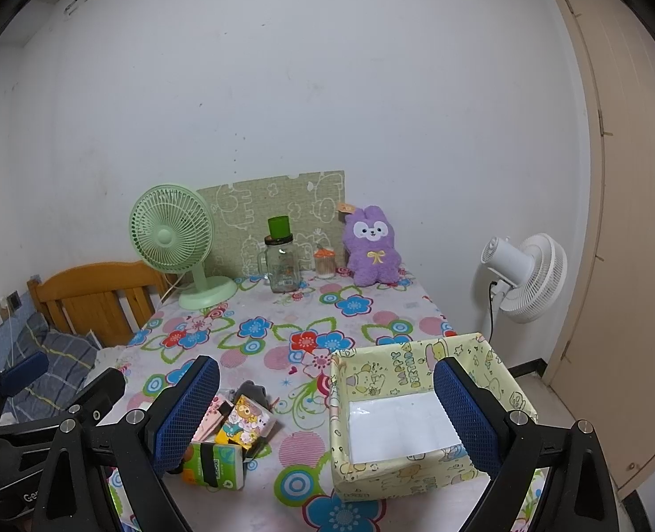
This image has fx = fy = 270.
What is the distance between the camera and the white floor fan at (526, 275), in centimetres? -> That's 63.6 cm.
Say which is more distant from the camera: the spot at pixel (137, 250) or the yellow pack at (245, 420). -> Looks like the spot at pixel (137, 250).
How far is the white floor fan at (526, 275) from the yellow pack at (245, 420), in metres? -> approx 0.782 m
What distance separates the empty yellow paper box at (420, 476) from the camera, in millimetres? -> Its depth is about 172 mm.
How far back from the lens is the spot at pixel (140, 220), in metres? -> The spot at pixel (140, 220) sits about 0.507 m away.
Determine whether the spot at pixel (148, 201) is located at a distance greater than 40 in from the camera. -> No.
